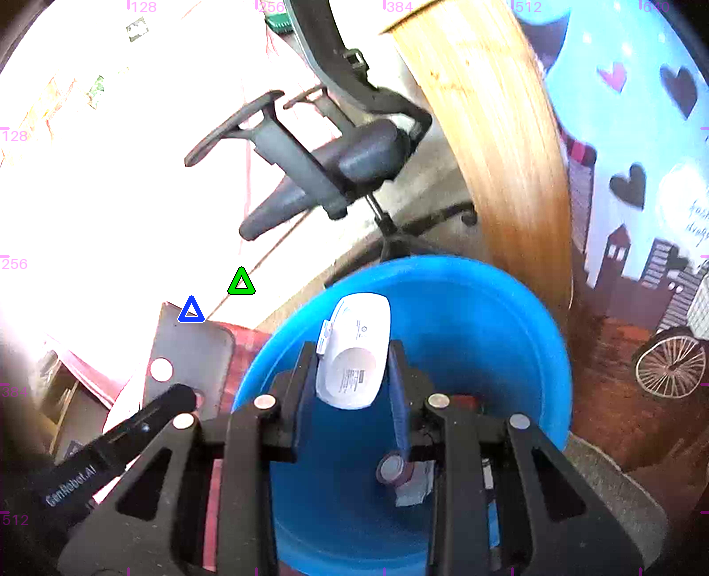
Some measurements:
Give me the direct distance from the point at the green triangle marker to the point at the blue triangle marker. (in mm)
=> about 270mm
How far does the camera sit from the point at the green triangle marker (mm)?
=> about 1150mm
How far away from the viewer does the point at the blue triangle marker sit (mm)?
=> about 1077mm
